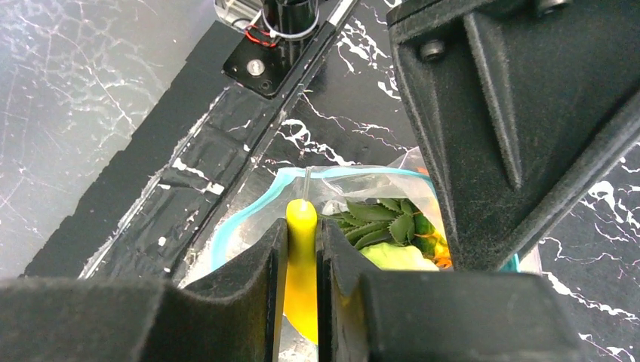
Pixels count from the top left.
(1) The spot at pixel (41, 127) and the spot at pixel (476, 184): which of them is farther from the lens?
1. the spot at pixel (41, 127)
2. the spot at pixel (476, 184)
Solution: 1
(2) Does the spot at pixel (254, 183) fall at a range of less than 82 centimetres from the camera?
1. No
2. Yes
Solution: 2
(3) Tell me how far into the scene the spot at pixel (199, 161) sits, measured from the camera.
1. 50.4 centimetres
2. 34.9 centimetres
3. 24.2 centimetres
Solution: 2
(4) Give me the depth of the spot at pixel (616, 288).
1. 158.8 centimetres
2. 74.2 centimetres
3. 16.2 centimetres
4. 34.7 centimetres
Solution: 4
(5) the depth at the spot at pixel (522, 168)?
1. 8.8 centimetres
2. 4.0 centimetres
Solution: 1
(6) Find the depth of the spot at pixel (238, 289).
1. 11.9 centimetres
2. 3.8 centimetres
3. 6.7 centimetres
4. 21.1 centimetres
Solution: 3
